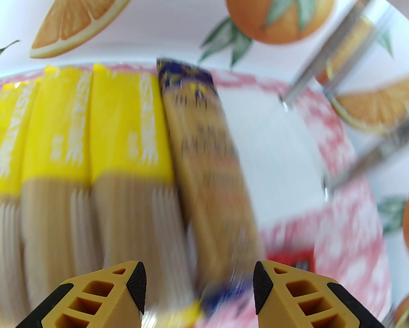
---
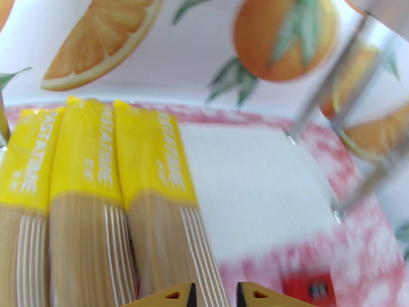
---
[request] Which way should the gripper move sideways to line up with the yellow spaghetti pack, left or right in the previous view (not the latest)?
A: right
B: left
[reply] B
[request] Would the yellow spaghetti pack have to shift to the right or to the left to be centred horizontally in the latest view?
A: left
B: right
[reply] B
